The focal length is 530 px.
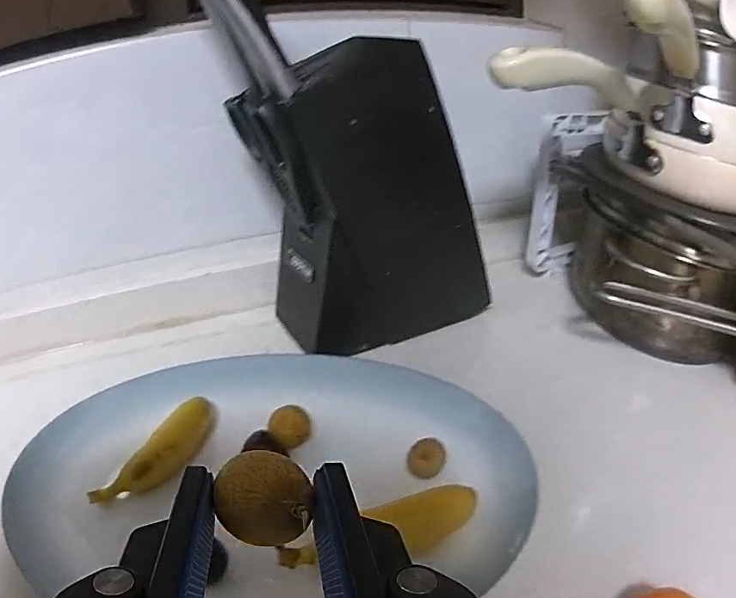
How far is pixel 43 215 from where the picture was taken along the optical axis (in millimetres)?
368

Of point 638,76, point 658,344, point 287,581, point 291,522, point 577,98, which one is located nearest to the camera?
point 291,522

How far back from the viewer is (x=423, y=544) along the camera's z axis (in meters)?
0.245

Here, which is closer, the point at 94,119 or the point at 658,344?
the point at 94,119

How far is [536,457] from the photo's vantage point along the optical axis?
1.059 ft

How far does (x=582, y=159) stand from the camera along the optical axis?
0.449 meters

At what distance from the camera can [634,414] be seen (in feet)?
1.174

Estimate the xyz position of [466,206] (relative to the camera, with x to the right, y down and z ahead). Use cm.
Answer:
(7.6, -6.9, 39.5)

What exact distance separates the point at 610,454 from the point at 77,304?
43.1 cm

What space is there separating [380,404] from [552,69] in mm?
247

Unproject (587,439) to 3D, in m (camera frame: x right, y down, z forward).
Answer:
(0.155, 0.092, 0.337)

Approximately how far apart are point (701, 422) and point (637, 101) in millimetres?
252

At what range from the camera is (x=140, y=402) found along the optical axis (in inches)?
13.08

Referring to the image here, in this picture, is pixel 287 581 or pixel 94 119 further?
pixel 94 119

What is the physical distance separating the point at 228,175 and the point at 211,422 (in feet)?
0.672

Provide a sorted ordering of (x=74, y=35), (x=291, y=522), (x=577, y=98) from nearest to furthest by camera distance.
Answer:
(x=291, y=522) < (x=74, y=35) < (x=577, y=98)

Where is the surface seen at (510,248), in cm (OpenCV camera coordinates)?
(15.4, -5.5, 55.8)

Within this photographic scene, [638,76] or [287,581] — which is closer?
[287,581]

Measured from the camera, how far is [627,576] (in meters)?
0.242

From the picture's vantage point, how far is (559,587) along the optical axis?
240 mm

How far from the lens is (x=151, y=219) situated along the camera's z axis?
16.11 inches

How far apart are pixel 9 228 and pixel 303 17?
30.0 cm

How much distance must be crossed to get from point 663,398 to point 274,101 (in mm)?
358
